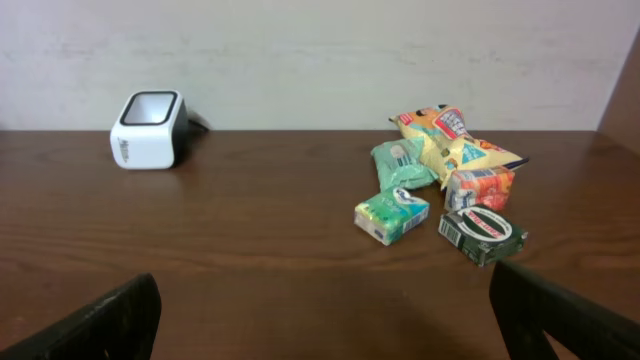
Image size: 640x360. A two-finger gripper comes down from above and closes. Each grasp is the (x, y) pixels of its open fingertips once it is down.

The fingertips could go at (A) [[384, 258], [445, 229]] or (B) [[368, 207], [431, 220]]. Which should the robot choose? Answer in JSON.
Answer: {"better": "B", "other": "misses"}

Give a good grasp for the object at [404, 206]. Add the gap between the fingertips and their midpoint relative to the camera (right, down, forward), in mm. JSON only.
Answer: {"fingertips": [[368, 240], [431, 217]], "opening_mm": 89, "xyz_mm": [94, 56, 363]}

